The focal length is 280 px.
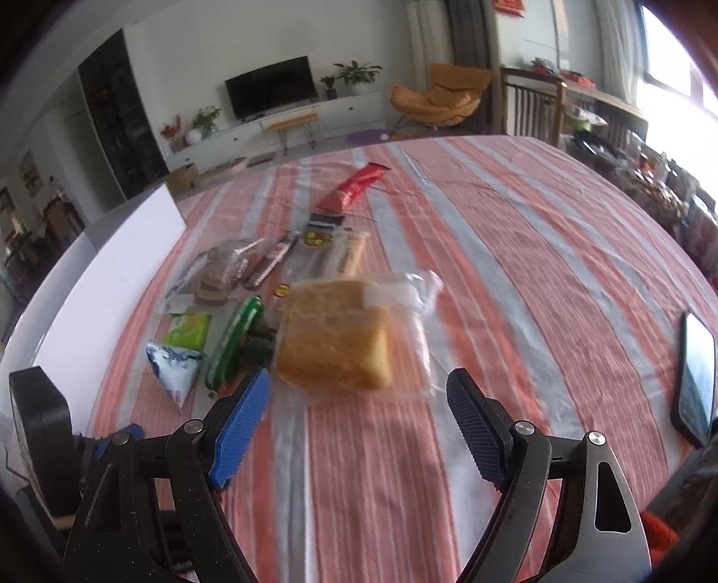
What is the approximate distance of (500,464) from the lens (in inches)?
2.37

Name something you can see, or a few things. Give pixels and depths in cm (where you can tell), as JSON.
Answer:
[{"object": "black phone", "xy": [696, 381]}, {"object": "bagged bread loaf", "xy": [337, 337], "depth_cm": 16.3}]

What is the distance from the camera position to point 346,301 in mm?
180

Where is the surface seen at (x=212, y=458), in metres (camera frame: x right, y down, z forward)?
(-0.040, 0.046, 0.061)

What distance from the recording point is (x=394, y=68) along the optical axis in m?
2.025

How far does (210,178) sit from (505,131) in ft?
8.867

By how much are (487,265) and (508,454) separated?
0.219 metres

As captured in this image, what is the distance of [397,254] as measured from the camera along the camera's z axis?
0.918 ft

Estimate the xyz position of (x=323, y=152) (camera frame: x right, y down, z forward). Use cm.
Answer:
(-27.0, -122.3, 211.3)

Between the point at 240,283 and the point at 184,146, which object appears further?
the point at 184,146

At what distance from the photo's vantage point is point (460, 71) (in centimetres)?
161.3

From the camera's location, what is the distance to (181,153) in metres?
2.233

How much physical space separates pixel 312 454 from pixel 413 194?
334mm

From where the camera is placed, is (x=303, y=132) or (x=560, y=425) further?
(x=303, y=132)

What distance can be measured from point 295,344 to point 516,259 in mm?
228

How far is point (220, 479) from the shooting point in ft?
0.193

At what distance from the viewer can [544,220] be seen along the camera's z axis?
11.25 inches

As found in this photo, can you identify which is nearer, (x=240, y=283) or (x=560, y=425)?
(x=560, y=425)
